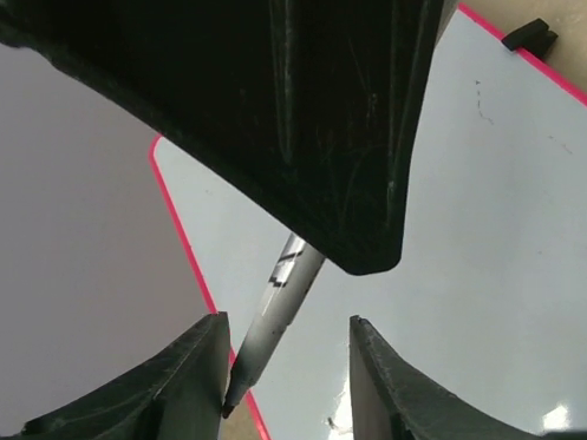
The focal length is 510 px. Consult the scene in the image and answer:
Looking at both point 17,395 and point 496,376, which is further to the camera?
point 17,395

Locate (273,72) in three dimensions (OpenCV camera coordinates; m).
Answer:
(-0.003, -0.025, 0.088)

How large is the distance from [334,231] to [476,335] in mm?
218

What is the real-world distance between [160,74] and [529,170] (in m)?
0.294

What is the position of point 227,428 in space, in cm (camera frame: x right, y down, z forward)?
(-9.2, 29.3, 70.1)

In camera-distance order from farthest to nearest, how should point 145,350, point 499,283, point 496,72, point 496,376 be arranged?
point 145,350 → point 496,72 → point 499,283 → point 496,376

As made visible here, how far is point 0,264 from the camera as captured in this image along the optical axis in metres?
0.580

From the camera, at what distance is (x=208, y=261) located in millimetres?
406

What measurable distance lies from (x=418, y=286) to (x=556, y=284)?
0.264 feet

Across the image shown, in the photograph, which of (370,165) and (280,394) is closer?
(370,165)

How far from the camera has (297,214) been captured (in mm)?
102

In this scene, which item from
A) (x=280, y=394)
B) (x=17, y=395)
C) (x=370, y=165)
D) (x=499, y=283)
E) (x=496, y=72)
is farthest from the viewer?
(x=17, y=395)

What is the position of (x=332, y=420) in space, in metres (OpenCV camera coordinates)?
(0.024, 0.123, 0.304)

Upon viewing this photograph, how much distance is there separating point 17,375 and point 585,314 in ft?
1.938

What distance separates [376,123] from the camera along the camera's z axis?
9.7 cm

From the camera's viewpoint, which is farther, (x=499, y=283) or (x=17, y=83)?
(x=17, y=83)

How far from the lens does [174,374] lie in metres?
0.097

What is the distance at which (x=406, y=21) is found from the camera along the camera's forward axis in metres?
0.086

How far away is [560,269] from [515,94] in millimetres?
132

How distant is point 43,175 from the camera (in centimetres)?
60.8

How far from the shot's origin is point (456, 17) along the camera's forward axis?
1.333 feet

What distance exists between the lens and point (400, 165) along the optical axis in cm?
10.1

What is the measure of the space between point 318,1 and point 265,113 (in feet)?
0.067
